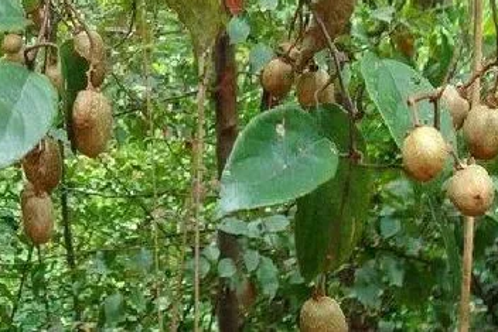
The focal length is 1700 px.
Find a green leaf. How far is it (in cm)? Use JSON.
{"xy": [333, 206], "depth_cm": 129.5}
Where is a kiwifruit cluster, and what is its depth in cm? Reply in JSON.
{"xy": [91, 98], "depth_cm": 119.8}
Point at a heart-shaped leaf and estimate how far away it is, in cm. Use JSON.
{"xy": [276, 160], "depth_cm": 116.2}
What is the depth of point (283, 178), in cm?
114.6
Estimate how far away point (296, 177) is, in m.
1.144
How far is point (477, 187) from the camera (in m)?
1.210
